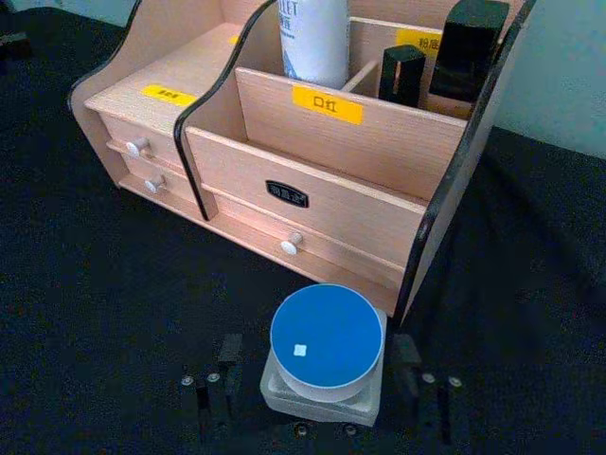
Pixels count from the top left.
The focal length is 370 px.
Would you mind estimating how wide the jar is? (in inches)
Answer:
2.0
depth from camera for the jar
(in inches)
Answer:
6.9
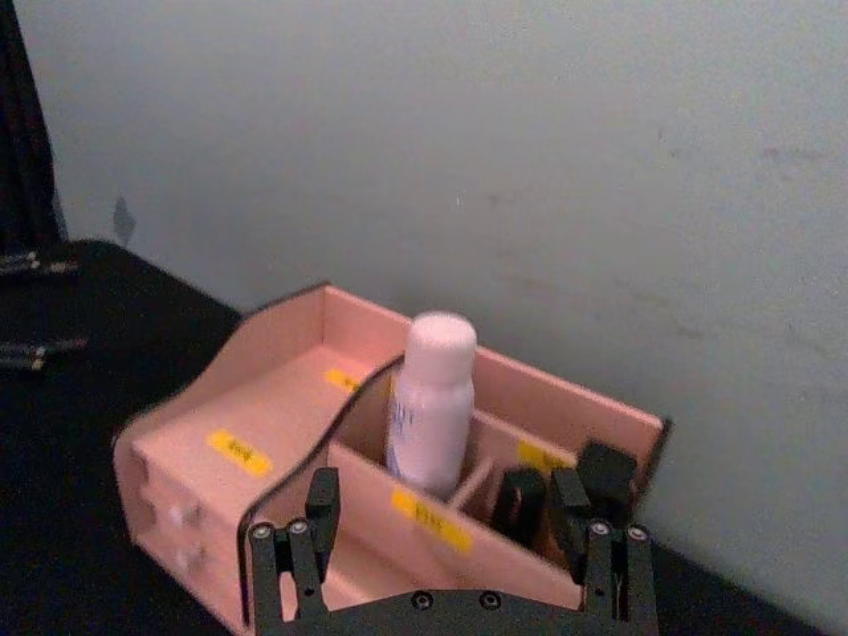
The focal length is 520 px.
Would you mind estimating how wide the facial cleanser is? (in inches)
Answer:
1.7
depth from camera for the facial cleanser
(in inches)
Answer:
10.5
